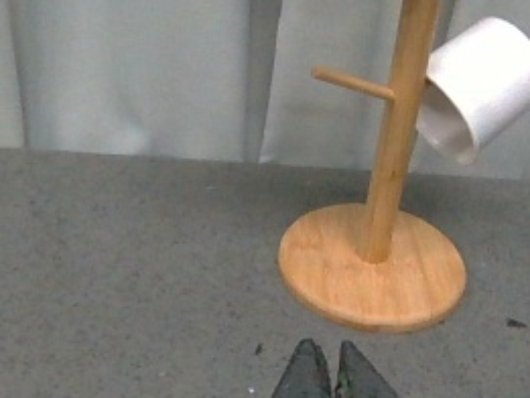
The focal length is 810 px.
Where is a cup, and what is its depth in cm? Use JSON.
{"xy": [488, 74], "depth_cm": 48.2}
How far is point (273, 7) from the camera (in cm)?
61.7
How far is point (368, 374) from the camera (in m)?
0.089
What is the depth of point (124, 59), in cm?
63.1
